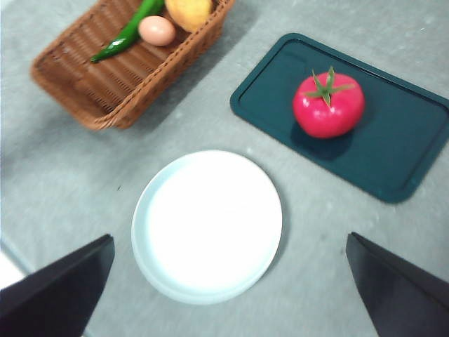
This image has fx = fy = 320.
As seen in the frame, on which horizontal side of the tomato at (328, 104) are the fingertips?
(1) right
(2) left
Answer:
2
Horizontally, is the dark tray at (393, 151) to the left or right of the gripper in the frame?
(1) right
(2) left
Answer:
1
